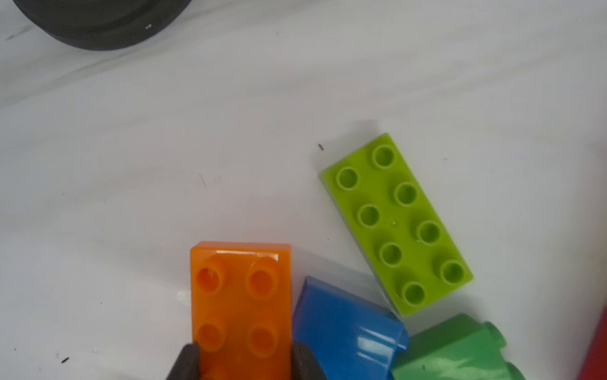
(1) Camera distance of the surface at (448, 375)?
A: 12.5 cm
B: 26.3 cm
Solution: A
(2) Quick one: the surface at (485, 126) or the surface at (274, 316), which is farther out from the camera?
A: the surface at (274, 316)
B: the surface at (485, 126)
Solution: B
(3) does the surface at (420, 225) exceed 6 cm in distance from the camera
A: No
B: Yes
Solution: B
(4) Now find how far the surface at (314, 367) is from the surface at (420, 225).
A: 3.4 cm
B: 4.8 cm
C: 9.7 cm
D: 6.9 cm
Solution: D
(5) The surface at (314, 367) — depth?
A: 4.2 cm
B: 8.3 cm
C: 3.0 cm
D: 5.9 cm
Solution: B
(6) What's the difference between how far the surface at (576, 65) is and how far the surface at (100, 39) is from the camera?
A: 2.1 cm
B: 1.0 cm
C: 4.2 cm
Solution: A
